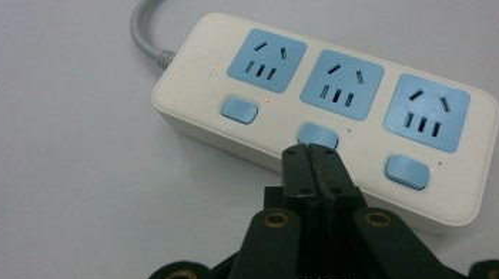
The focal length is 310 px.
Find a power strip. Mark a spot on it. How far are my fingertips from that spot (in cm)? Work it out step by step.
Where the fingertips would meet: at (308, 168), depth ≈ 11.4 cm
Power strip: at (263, 88), depth ≈ 15.9 cm
Forward = object depth − fingertip depth = 15.9 − 11.4 = 4.5 cm
Right of the fingertips ≈ -2.0 cm
Down from the fingertips ≈ -3.8 cm
Straight-line distance = √(forward² + right² + down²) = √(4.5² + (-2.0)² + (-3.8)²) = 6.2 cm
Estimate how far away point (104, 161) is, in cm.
18.4
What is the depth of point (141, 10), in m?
0.217
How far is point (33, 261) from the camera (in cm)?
16.5
